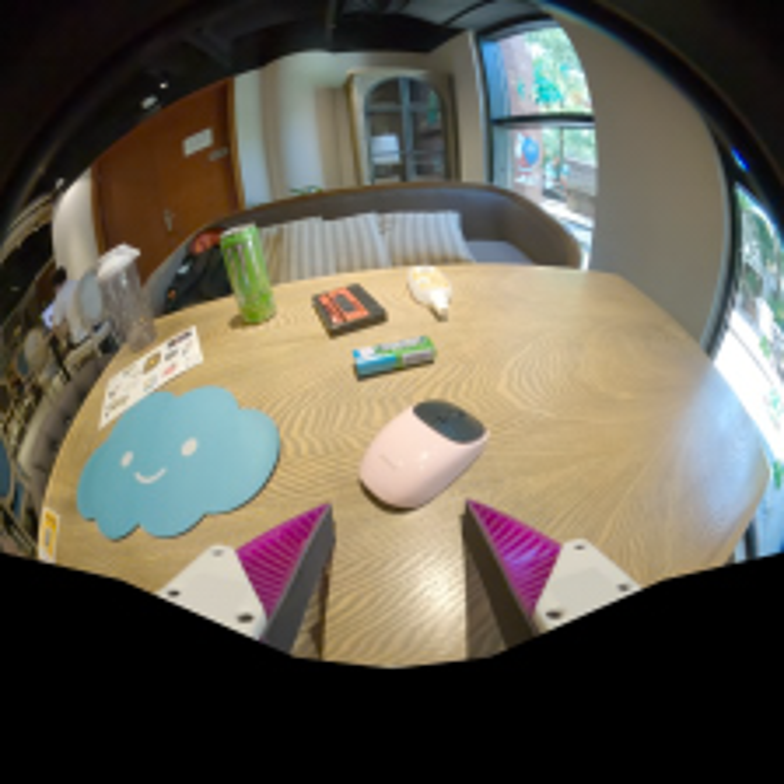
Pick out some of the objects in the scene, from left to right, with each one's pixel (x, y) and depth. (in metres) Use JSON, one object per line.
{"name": "blue cloud-shaped mat", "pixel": [169, 463], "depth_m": 0.237}
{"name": "white sticker sheet", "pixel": [176, 355], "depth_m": 0.392}
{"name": "green can", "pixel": [239, 250], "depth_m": 0.347}
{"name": "striped pillow", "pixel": [271, 239], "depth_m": 1.194}
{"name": "striped pillow", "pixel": [302, 243], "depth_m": 1.088}
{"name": "black and red box", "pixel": [341, 309], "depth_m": 0.398}
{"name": "striped pillow", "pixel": [355, 243], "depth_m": 1.094}
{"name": "pink computer mouse", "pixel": [411, 460], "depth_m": 0.199}
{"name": "striped pillow", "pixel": [411, 239], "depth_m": 1.091}
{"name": "green toothpaste box", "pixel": [414, 351], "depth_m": 0.308}
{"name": "white plastic bottle", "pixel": [428, 281], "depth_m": 0.433}
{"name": "grey sofa", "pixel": [498, 225], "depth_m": 1.258}

